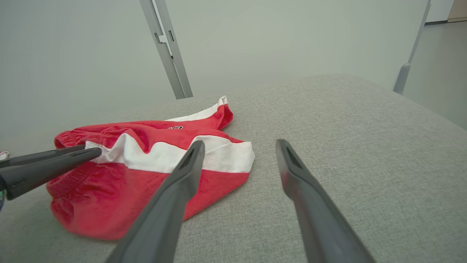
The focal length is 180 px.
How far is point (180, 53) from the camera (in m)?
0.668
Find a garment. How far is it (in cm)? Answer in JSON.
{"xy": [146, 146], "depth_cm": 21.4}
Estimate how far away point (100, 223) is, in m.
0.175
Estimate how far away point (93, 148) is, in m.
0.205
